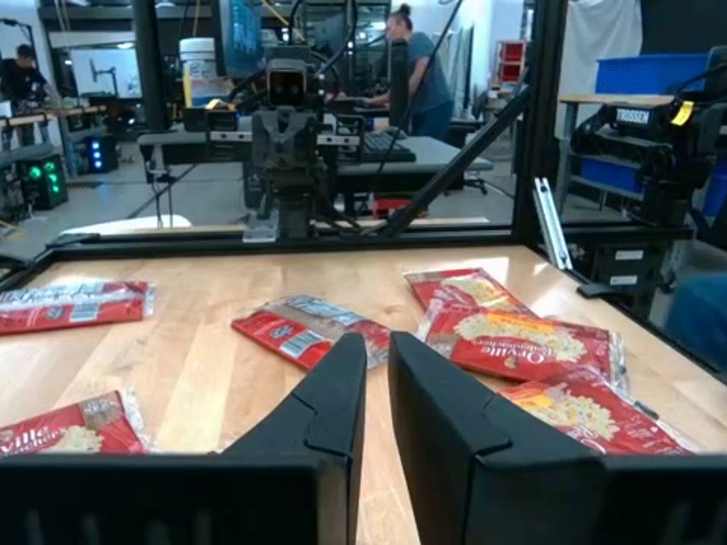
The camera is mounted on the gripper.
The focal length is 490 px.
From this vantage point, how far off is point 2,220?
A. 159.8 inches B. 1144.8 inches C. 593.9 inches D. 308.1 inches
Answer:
A. 159.8 inches
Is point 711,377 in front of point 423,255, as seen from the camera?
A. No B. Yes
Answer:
B. Yes
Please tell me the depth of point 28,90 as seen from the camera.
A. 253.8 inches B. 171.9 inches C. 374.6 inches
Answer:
B. 171.9 inches
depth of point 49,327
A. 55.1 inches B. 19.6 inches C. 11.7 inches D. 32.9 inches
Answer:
B. 19.6 inches
